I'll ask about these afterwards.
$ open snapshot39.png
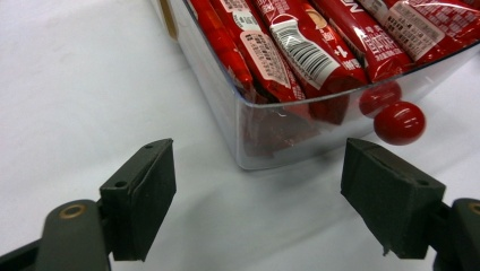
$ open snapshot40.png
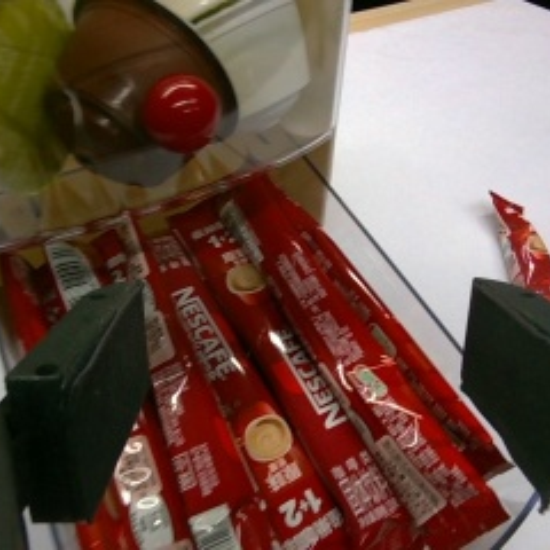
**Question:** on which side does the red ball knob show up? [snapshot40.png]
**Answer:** Left

